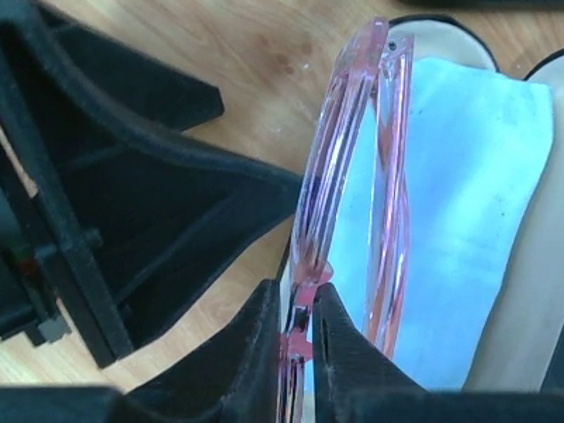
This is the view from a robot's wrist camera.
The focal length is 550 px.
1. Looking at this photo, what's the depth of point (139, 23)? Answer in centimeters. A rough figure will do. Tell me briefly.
24 centimetres.
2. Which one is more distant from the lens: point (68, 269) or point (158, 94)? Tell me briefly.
I think point (158, 94).
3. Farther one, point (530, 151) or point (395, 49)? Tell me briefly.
Point (530, 151) is further.
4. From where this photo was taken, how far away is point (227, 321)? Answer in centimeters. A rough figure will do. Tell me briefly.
I'd estimate 23 centimetres.
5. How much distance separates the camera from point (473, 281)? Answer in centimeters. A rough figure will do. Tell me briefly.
Looks like 20 centimetres.
